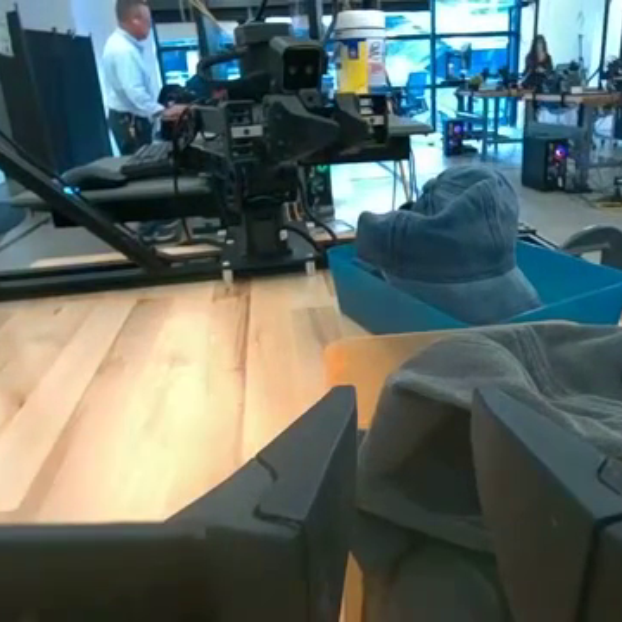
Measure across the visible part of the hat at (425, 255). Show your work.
Actual size ≈ 12.5 cm
Endpoints: (376, 267), (516, 235)
Size in pixels = √((516 − 376)² + (267 − 235)²) = 144 px
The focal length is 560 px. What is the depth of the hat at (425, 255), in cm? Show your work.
Distance from the camera = focal length × actual size / size in pixels = 560 × 12.5 / 144 = 48.6 cm
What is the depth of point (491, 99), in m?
4.753
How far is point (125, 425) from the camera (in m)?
0.425
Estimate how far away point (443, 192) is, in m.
0.499
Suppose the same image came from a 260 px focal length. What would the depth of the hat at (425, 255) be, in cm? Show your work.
Distance from the camera = focal length × actual size / size in pixels = 260 × 12.5 / 144 = 22.6 cm
